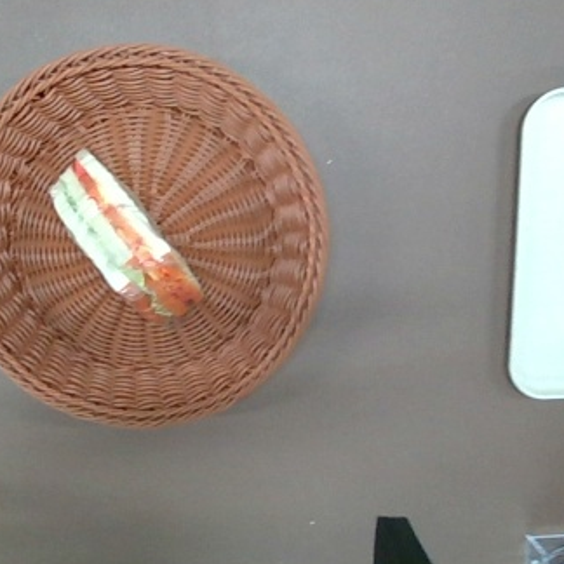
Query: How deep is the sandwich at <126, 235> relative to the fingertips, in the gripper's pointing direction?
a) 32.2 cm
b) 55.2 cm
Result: a)
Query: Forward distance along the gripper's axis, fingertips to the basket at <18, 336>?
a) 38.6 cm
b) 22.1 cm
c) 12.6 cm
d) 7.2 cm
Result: a)
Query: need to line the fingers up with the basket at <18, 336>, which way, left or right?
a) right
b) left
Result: b)
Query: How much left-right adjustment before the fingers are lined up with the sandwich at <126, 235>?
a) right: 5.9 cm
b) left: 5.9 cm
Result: b)
